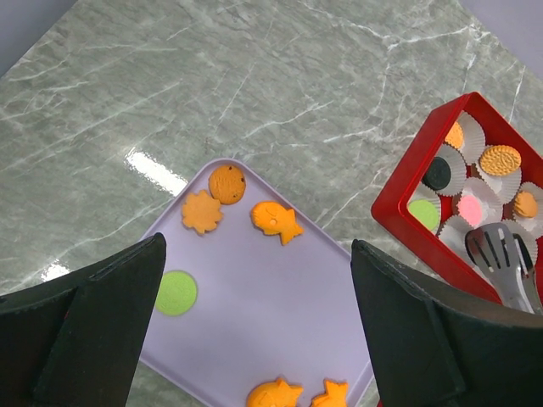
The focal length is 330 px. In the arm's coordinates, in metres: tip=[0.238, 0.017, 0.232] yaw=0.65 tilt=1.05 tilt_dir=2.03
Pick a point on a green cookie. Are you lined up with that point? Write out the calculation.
Green cookie: at (178, 290)
Where the gripper would land if lowered vertically: (199, 248)
Offset right in the picture ≈ -0.020 m
Offset up in the picture ≈ -0.043 m
Picture right, in the arm's axes = (cos(yaw), sin(yaw)) = (cos(0.65), sin(0.65)) = (0.796, 0.605)
Picture up, in the arm's axes = (-sin(yaw), cos(yaw)) = (-0.605, 0.796)
Move = offset right × picture right + offset up × picture up = -0.020 × (0.796, 0.605) + (-0.043) × (-0.605, 0.796) = (0.010, -0.046) m
New position = tip + move = (0.238, 0.017) + (0.010, -0.046) = (0.248, -0.029) m
Distance to move = √(0.010² + (-0.046)²) = 0.047 m
Lined up (within 0.02 m)? 0.047 ≥ 0.02, so no
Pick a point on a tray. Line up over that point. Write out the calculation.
Tray: at (274, 313)
Where the gripper would land if lowered vertically: (199, 248)
Offset right in the picture ≈ 0.085 m
Offset up in the picture ≈ -0.071 m
Picture right, in the arm's axes = (cos(yaw), sin(yaw)) = (cos(0.65), sin(0.65)) = (0.796, 0.605)
Picture up, in the arm's axes = (-sin(yaw), cos(yaw)) = (-0.605, 0.796)
Move = offset right × picture right + offset up × picture up = 0.085 × (0.796, 0.605) + (-0.071) × (-0.605, 0.796) = (0.111, -0.005) m
New position = tip + move = (0.238, 0.017) + (0.111, -0.005) = (0.349, 0.012) m
Distance to move = √(0.111² + (-0.005)²) = 0.111 m
Lined up before the move (within 0.02 m)? 0.111 ≥ 0.02, so no
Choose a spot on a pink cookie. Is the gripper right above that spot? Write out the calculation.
Pink cookie: at (470, 209)
Where the gripper would land if lowered vertically: (199, 248)
Offset right in the picture ≈ 0.366 m
Offset up in the picture ≈ 0.058 m
Picture right, in the arm's axes = (cos(yaw), sin(yaw)) = (cos(0.65), sin(0.65)) = (0.796, 0.605)
Picture up, in the arm's axes = (-sin(yaw), cos(yaw)) = (-0.605, 0.796)
Move = offset right × picture right + offset up × picture up = 0.366 × (0.796, 0.605) + 0.058 × (-0.605, 0.796) = (0.256, 0.268) m
New position = tip + move = (0.238, 0.017) + (0.256, 0.268) = (0.494, 0.285) m
Distance to move = √(0.256² + 0.268²) = 0.371 m
Lined up (within 0.02 m)? 0.371 ≥ 0.02, so no
